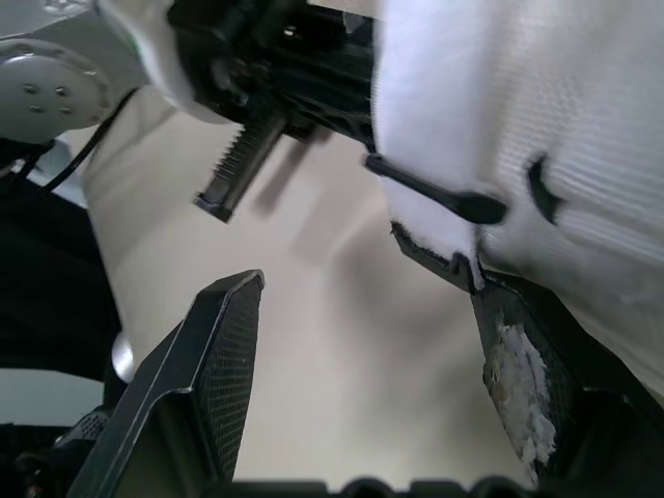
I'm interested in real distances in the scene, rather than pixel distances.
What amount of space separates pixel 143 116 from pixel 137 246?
10.4 cm

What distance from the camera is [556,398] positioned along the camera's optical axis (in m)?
0.063

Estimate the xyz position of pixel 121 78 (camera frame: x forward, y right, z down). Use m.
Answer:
(0.186, -0.100, -0.082)

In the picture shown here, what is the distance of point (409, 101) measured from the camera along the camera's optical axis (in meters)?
0.068

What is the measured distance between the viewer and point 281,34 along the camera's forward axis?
0.119m

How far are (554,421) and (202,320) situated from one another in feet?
0.199

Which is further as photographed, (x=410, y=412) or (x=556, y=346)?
(x=410, y=412)

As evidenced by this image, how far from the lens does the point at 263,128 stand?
0.145 metres

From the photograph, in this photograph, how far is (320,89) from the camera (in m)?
0.116

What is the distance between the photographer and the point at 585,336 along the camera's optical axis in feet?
0.213

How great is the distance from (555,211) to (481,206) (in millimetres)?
12

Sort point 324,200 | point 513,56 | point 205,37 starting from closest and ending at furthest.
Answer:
point 513,56
point 205,37
point 324,200

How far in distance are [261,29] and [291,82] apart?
16 millimetres

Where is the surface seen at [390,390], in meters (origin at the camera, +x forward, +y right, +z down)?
(0.138, 0.019, 0.047)

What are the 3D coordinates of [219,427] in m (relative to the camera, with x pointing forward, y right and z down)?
(0.067, -0.019, 0.029)

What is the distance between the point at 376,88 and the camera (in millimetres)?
71

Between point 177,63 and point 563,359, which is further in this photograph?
point 177,63

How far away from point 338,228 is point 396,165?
0.098m

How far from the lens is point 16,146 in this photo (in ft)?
0.721

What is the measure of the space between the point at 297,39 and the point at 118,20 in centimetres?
5.9

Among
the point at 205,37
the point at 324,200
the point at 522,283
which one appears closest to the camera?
the point at 522,283

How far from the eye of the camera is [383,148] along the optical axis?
0.078 metres
